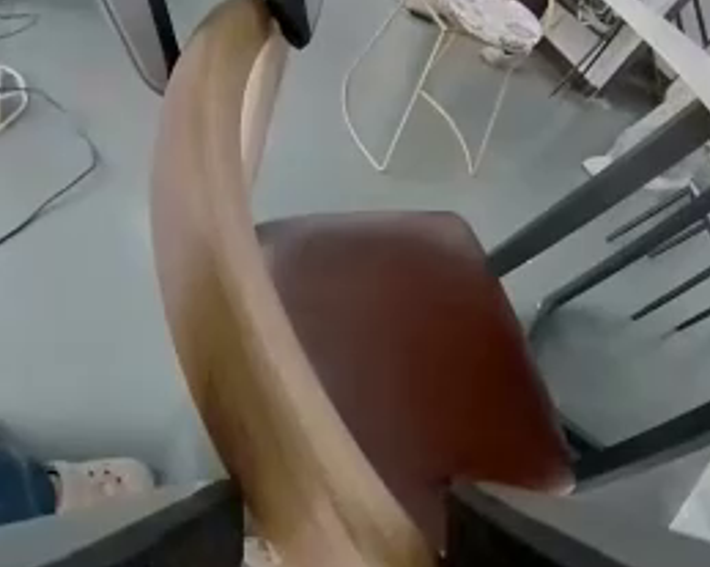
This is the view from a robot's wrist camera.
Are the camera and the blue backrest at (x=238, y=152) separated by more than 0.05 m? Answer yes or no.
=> I can't spot any blue backrest.
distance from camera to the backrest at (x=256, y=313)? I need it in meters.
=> Around 0.09 m
